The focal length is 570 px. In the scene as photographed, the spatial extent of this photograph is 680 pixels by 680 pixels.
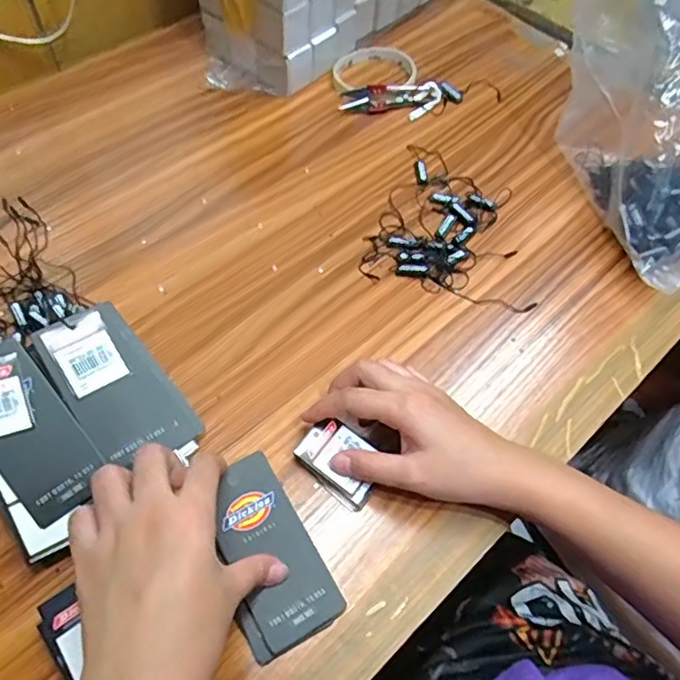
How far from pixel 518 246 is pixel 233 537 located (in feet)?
1.103

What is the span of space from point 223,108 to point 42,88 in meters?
0.188

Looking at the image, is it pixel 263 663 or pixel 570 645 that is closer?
pixel 263 663

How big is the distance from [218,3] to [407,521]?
0.520 m

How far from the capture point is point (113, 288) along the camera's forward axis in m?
0.458

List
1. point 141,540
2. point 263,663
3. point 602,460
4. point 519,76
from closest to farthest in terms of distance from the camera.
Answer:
point 141,540, point 263,663, point 519,76, point 602,460

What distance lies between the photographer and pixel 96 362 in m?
0.372

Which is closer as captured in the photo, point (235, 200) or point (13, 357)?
point (13, 357)

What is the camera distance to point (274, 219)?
1.663 ft

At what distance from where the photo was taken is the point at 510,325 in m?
0.458

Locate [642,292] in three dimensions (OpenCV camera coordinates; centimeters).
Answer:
(24.4, -3.8, 46.4)

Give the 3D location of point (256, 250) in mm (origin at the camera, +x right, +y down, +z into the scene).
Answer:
(-71, -76, 489)

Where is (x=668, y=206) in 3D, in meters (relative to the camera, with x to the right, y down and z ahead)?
(0.264, -0.107, 0.462)

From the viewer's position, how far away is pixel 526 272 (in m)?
0.490

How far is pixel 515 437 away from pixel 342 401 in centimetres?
13.4

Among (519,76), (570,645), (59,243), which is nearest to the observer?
(570,645)

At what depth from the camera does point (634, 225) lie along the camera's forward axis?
48.3 cm

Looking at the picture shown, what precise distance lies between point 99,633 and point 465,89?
0.599 m

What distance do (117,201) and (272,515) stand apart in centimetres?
31.6

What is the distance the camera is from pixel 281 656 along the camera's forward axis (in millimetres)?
331

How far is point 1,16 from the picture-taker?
0.557 m

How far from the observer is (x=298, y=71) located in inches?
22.87
